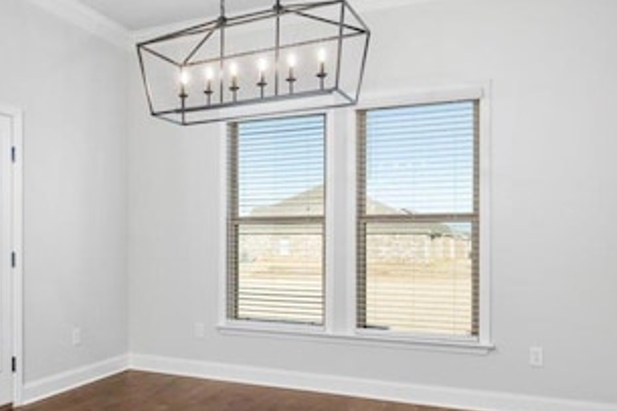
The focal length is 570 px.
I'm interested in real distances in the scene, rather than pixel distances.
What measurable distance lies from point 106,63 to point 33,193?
148 centimetres

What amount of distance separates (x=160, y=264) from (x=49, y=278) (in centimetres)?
109

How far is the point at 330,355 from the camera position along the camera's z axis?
14.9 ft

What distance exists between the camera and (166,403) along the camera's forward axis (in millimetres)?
4045

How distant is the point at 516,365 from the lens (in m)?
4.07

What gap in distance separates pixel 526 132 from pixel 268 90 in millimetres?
2028

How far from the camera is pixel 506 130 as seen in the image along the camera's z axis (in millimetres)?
4222

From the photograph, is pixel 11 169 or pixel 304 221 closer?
pixel 11 169

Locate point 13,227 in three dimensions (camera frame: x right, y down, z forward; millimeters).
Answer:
(-2170, 168, 3934)

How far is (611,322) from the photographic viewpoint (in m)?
3.91

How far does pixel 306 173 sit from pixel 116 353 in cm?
238

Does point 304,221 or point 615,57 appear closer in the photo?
point 615,57

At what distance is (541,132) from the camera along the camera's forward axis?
415 cm

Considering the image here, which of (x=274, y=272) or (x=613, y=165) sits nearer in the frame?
(x=613, y=165)

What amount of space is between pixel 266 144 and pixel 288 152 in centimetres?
23

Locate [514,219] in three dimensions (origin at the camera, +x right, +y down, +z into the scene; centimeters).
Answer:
(142, 12, 416)

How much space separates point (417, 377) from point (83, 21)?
3.94 meters

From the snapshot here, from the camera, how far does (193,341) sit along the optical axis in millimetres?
4958

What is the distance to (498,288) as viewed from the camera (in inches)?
164

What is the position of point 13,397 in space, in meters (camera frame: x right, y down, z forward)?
(-2.16, 1.41, 3.83)

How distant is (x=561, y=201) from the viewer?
4.06 m
